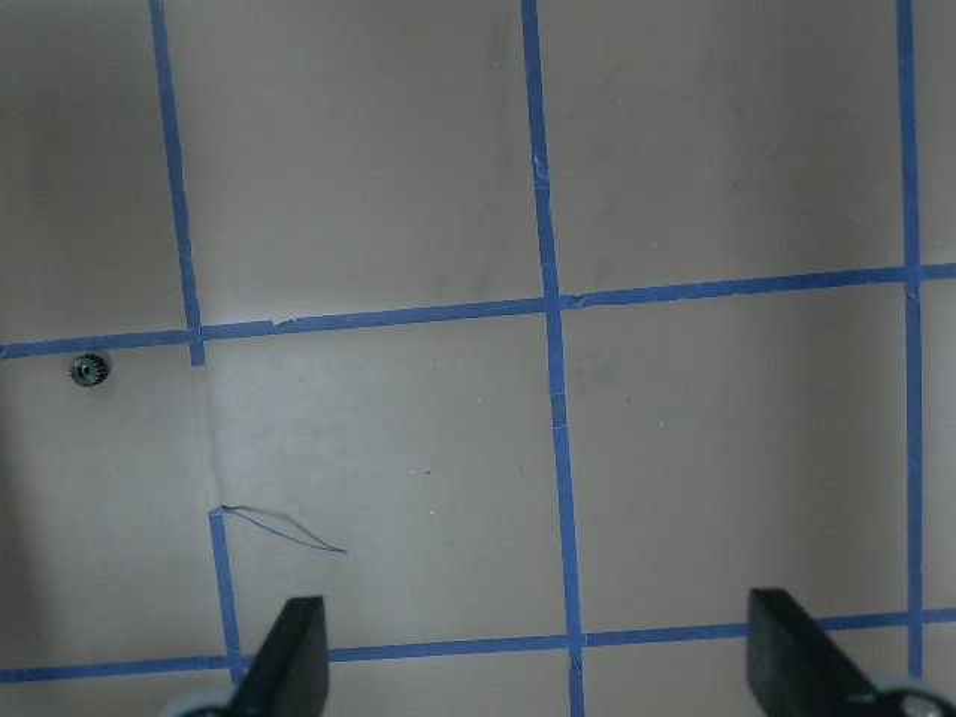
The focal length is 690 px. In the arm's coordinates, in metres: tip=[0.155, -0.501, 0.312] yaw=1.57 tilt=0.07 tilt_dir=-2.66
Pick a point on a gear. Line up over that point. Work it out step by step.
Gear: pixel (87, 369)
Going straight down, the gripper lands at: (516, 421)
Gap right in the image ≈ -0.295 m
Gap up in the image ≈ 0.042 m
Image right, in the arm's axes = (cos(yaw), sin(yaw)) = (cos(1.57), sin(1.57)) = (0.001, 1.000)
Image up, in the arm's axes = (-sin(yaw), cos(yaw)) = (-1.000, 0.001)
Move = gap right × image right + gap up × image up = -0.295 × (0.001, 1.000) + 0.042 × (-1.000, 0.001) = (-0.042, -0.295) m
Goal = tip + move = (0.155, -0.501) + (-0.042, -0.295) = (0.113, -0.796) m
Length of the move = √((-0.042)² + (-0.295)²) = 0.298 m
Lined up to begin with (within 0.02 m)? 0.298 ≥ 0.02, so no
